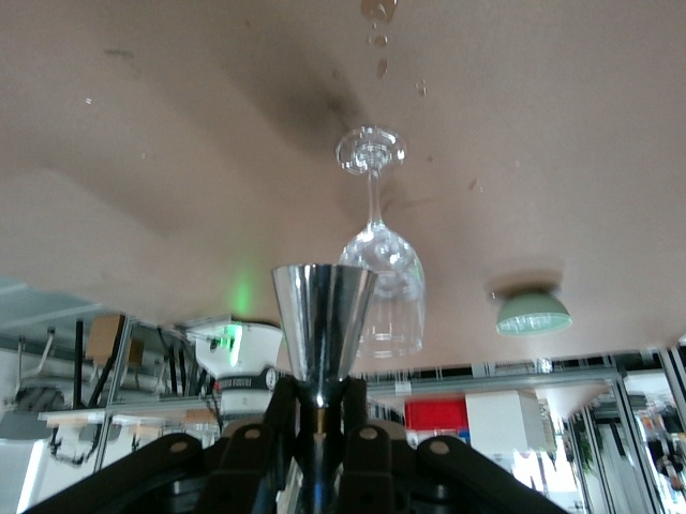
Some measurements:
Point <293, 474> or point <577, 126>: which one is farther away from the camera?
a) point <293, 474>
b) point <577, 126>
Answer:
b
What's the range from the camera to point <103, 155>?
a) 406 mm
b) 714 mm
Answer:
a
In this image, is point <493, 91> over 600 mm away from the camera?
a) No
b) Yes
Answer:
a
